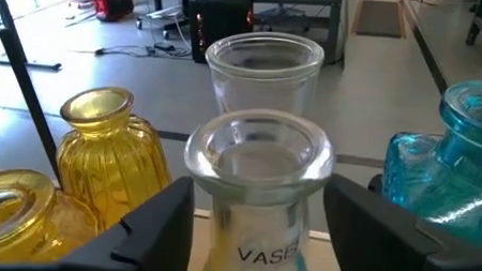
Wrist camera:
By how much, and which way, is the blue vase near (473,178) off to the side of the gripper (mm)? 80 millimeters to the right.
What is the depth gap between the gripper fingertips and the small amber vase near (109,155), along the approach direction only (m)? The small amber vase near (109,155) is 0.062 meters ahead.
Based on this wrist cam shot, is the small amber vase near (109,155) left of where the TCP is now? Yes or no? yes
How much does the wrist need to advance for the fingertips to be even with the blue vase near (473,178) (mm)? Estimated 17 millimeters.
